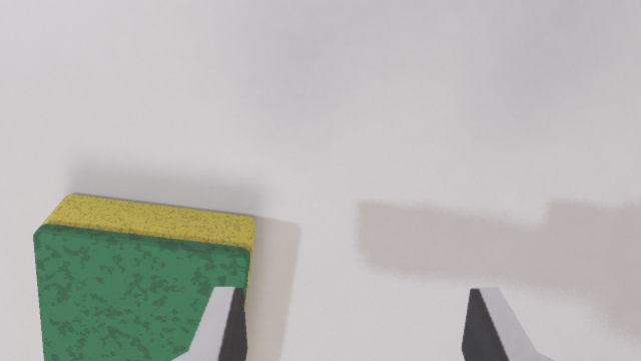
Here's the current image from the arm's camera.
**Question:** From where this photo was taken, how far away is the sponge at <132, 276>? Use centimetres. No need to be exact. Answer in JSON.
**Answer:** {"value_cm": 19}

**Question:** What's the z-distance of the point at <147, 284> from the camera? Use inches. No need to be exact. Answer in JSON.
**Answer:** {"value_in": 8}

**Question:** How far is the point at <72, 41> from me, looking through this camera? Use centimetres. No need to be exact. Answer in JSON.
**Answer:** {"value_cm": 18}

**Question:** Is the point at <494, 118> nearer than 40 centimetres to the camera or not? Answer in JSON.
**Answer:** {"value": true}

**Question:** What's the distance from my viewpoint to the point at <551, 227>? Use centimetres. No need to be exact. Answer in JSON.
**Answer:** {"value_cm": 22}

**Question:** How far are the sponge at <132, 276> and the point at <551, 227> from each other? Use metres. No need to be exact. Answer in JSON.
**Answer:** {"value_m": 0.16}

